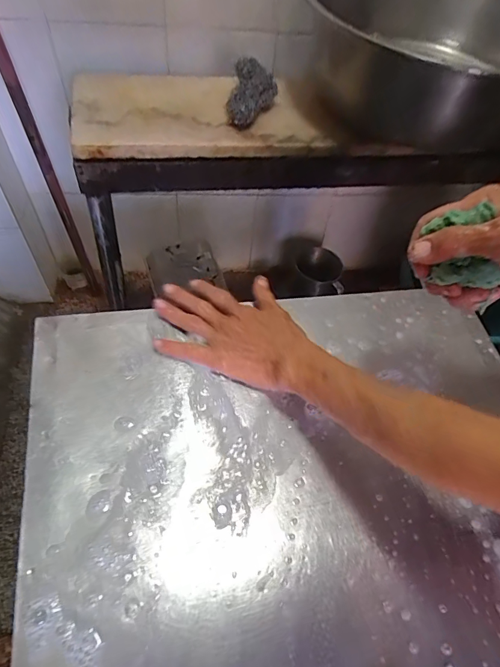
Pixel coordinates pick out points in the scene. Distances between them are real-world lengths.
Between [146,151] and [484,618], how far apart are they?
0.637 metres

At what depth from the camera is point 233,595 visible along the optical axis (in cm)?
26.7

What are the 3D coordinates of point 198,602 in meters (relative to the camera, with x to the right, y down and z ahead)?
(-0.041, 0.209, 0.260)

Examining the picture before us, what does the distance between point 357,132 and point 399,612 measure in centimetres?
63.9

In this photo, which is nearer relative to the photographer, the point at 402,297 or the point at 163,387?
the point at 163,387

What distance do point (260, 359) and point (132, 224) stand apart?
84.8 centimetres

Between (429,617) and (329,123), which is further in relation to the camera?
(329,123)

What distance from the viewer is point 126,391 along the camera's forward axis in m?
0.377

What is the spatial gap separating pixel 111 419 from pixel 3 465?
0.590 meters

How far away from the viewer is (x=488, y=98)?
60.0 centimetres

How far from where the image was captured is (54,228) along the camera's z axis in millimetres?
1031

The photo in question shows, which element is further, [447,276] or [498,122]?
[498,122]

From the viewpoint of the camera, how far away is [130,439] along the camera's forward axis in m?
0.344

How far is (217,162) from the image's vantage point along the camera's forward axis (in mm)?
613

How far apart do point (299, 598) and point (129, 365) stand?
269mm

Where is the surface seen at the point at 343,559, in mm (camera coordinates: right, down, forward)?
(76, 190, 292)

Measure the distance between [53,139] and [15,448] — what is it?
2.387 feet

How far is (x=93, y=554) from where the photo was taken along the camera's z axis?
10.73 inches

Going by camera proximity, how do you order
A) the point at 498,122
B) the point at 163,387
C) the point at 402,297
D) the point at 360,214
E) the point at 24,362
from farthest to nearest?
the point at 360,214
the point at 24,362
the point at 498,122
the point at 402,297
the point at 163,387

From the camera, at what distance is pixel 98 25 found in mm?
759

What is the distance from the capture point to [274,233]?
117.3 centimetres

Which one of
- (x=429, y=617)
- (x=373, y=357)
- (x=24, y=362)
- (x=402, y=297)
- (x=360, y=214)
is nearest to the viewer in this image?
(x=429, y=617)

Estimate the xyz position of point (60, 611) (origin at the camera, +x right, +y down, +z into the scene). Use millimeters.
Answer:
(-142, 206, 243)
